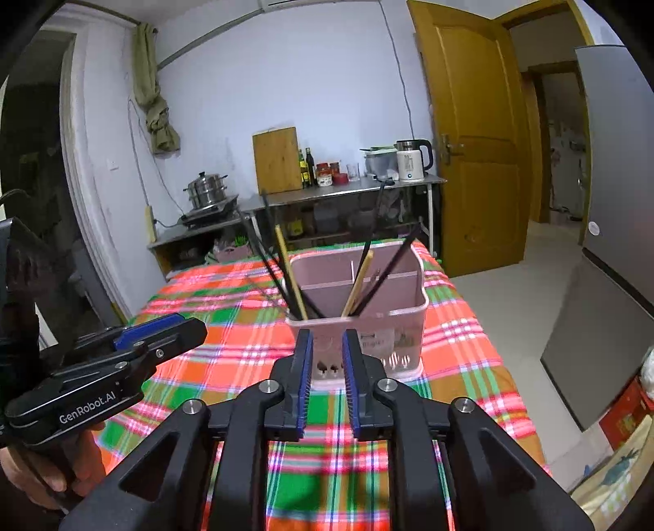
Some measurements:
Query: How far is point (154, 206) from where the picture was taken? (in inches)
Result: 53.4 inches.
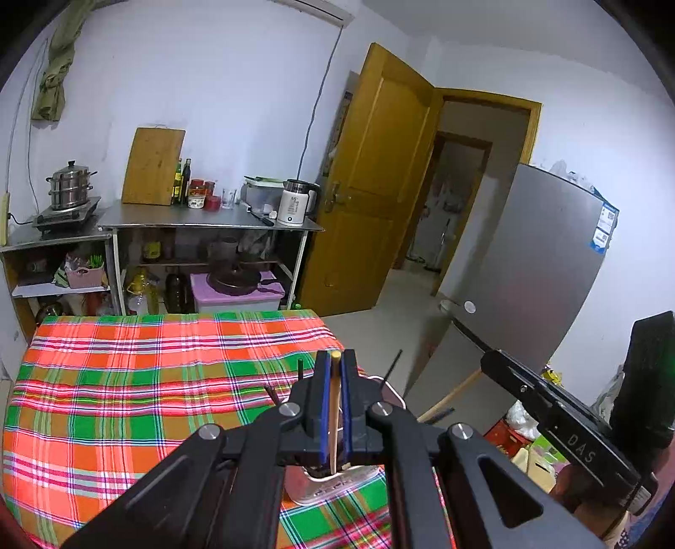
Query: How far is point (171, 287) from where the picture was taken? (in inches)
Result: 54.2 inches.
